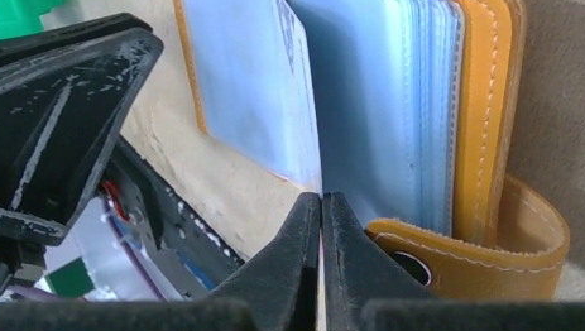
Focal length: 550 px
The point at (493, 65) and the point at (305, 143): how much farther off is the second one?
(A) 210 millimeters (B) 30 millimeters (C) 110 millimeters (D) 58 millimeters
(D) 58 millimeters
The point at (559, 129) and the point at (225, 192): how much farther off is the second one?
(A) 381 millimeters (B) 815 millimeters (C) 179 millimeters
(C) 179 millimeters
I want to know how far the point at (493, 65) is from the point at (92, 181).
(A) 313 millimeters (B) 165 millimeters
(B) 165 millimeters
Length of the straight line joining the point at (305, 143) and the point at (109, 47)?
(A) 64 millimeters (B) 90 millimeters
(B) 90 millimeters
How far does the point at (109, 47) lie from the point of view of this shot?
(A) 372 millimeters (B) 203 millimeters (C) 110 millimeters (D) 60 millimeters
(B) 203 millimeters
